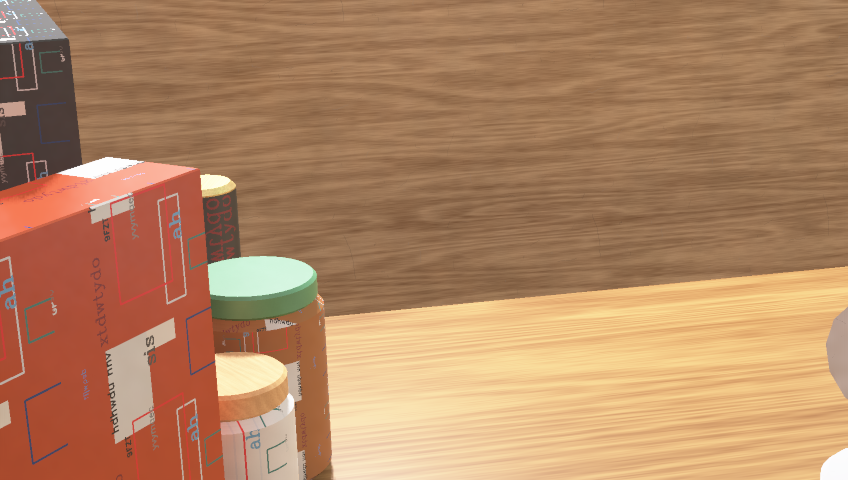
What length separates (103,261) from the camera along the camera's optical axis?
1.871ft

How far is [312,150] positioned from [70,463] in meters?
0.796

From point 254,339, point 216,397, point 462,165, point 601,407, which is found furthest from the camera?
point 462,165

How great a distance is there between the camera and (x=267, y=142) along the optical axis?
1.328 meters

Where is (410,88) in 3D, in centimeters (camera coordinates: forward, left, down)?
(134.2, 1.4, -15.5)

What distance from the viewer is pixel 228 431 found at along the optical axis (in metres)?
0.686

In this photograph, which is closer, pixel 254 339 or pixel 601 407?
pixel 254 339

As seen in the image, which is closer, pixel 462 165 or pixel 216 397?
pixel 216 397

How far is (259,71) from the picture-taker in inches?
51.41

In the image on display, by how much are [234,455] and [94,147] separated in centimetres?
67.7

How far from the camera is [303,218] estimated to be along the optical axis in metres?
1.359

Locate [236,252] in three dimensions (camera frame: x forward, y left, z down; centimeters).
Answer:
(98.6, 14.1, 0.9)

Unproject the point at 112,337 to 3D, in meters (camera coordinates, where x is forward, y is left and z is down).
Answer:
(0.581, 0.138, 0.043)

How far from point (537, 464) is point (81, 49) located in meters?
0.681

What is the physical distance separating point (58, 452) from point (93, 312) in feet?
0.201

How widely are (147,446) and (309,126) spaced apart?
751 millimetres

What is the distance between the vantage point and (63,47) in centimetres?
63.7

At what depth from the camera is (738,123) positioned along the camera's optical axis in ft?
4.684

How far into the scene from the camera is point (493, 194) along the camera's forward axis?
54.87 inches

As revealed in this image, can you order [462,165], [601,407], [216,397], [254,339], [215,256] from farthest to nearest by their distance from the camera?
[462,165]
[215,256]
[601,407]
[254,339]
[216,397]

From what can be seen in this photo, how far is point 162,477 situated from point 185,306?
3.23 inches

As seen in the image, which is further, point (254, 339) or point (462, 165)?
point (462, 165)

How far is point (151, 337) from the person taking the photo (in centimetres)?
60.5
